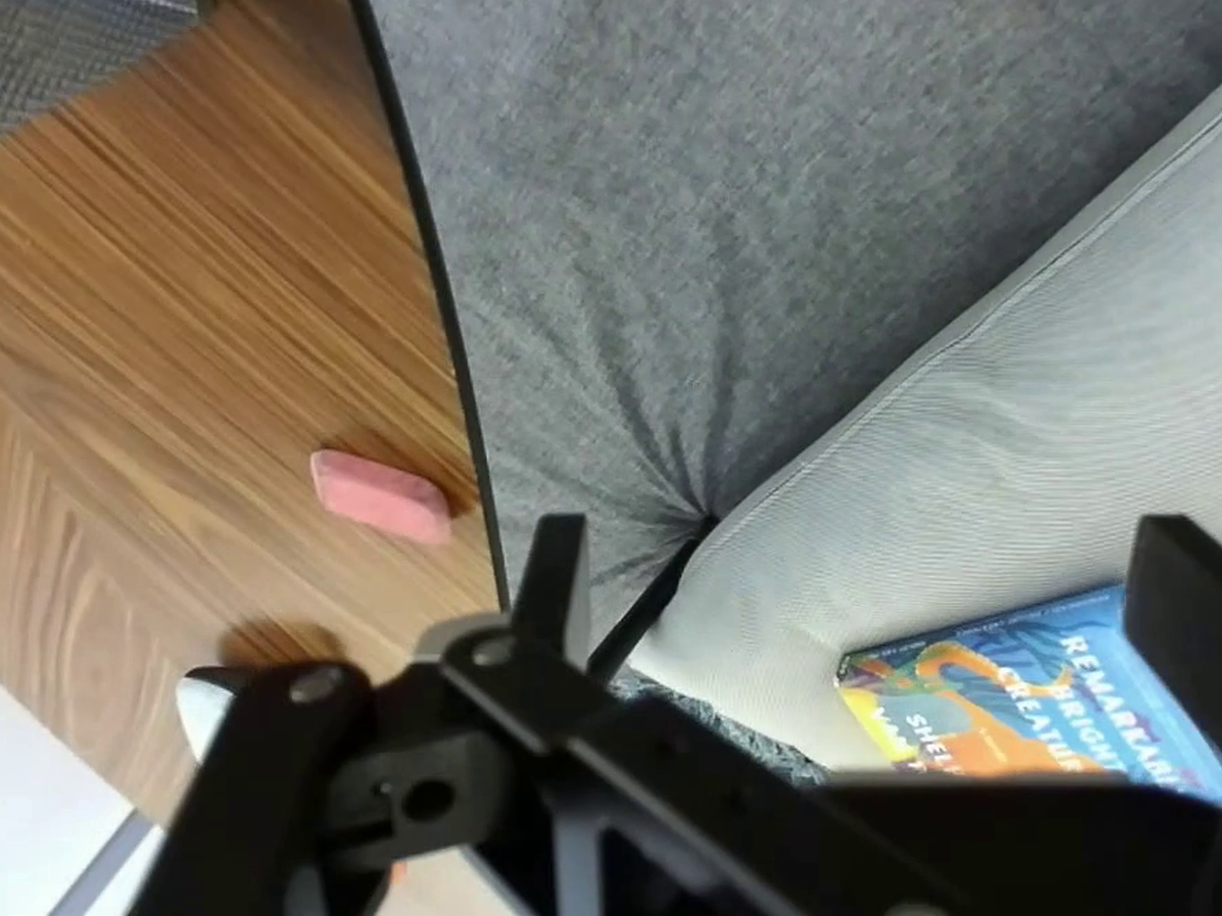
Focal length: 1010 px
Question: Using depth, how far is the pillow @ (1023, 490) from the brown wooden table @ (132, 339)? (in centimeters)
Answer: That's roughly 50.3 centimeters.

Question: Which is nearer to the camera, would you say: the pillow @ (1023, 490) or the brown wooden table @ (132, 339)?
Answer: The brown wooden table.

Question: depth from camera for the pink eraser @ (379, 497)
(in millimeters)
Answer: Somewhere near 341 millimeters.

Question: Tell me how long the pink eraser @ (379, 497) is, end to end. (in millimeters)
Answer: 53 millimeters.

